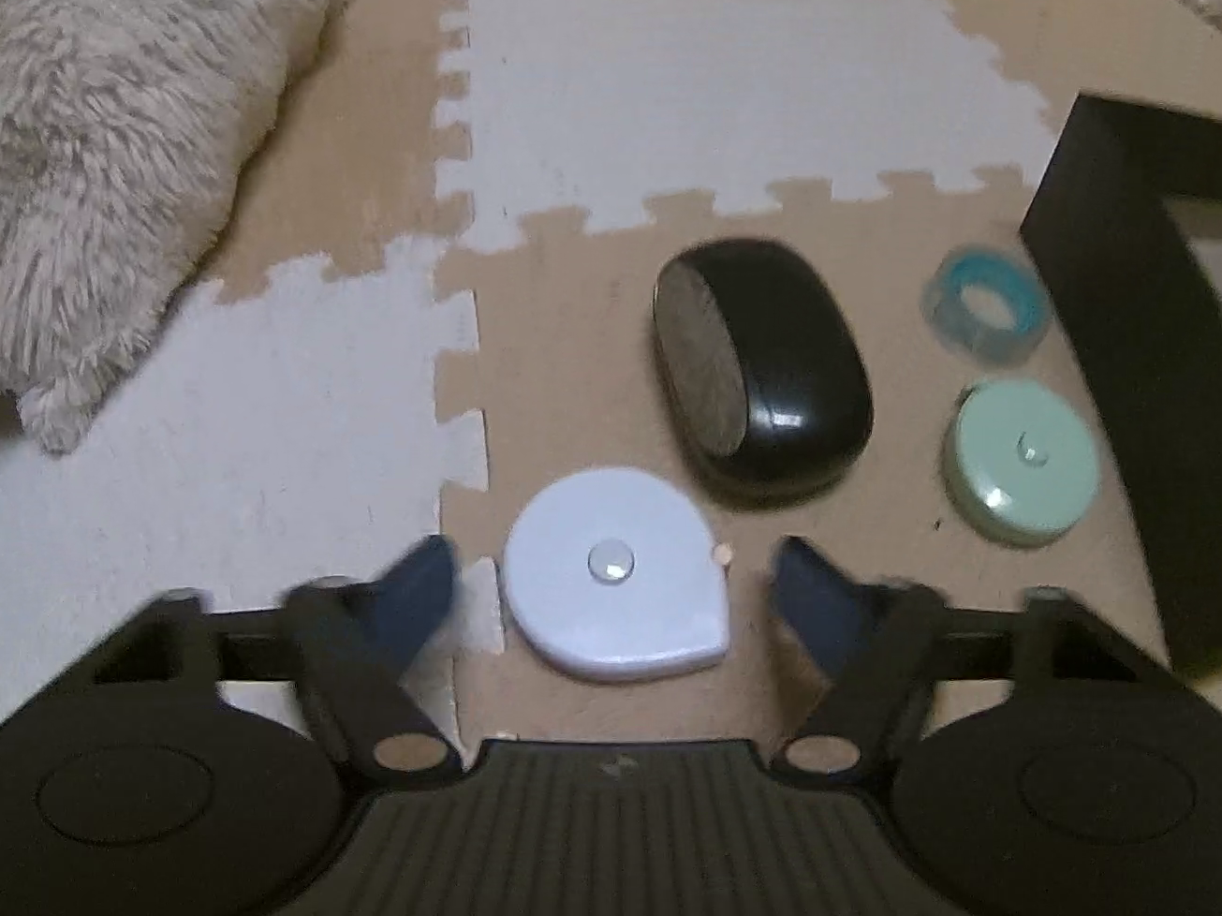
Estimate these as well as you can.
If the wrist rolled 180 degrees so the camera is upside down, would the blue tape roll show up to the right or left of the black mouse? left
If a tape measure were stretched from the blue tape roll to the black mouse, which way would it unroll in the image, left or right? left
